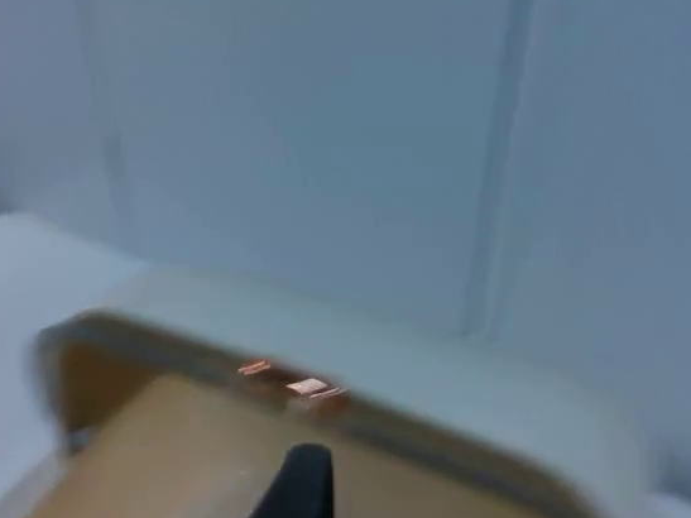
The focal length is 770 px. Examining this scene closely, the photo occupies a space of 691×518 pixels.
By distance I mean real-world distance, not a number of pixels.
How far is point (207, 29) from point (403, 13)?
0.18 metres

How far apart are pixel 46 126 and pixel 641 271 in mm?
613

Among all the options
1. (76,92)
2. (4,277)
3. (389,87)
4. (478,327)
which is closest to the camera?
(389,87)

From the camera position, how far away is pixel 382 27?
54.9 centimetres

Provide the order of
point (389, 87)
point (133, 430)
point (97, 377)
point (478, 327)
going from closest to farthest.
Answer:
point (97, 377)
point (133, 430)
point (389, 87)
point (478, 327)

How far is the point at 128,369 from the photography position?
1.512ft

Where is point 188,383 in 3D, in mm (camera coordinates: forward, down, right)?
(525, 85, -107)

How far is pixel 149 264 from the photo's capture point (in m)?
0.85

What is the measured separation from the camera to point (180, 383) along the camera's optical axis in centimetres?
52.0

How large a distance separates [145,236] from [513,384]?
427mm

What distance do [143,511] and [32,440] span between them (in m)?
0.18

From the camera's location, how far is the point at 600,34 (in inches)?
18.54

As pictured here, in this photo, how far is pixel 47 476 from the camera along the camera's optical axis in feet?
2.01

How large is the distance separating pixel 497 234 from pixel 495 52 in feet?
0.47

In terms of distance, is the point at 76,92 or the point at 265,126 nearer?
the point at 265,126

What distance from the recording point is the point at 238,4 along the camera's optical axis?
605 millimetres

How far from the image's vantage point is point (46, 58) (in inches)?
30.06

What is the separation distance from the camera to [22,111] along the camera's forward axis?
83.3 cm

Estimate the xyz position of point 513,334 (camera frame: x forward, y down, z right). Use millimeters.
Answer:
(638, 63, 140)

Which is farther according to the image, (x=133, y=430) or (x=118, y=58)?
(x=118, y=58)

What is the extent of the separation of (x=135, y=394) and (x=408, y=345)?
29.2 cm

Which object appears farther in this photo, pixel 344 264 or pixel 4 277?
pixel 4 277

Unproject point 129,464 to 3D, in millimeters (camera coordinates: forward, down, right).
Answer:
(502, 134, -141)
